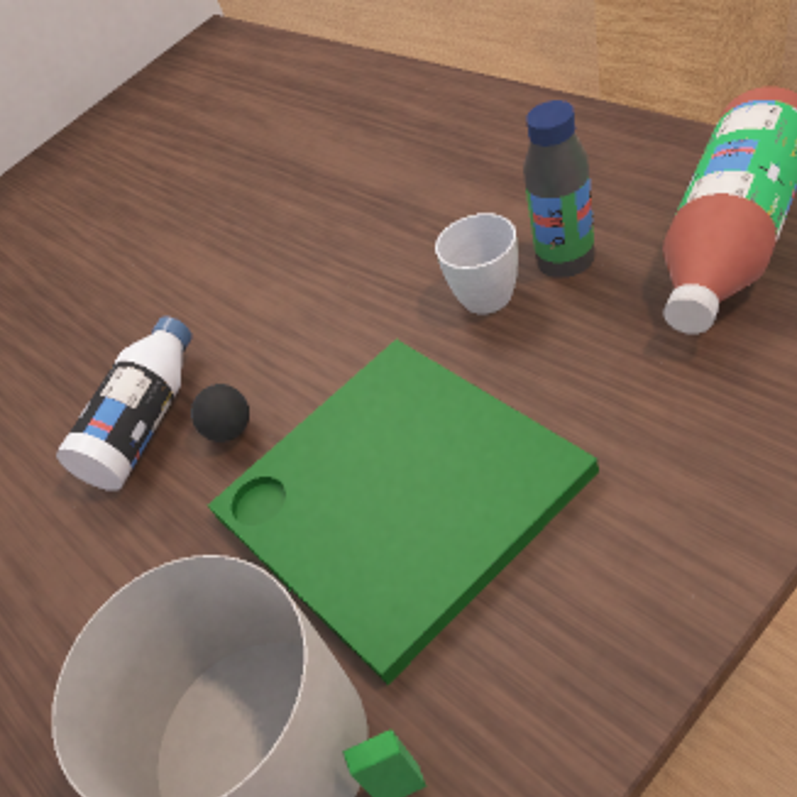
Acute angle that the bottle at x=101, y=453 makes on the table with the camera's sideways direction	71 degrees
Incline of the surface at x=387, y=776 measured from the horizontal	90 degrees
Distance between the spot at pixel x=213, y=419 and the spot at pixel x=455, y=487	18 cm
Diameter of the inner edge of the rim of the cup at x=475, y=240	5 cm
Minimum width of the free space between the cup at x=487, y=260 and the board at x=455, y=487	5 cm
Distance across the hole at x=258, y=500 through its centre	4 cm
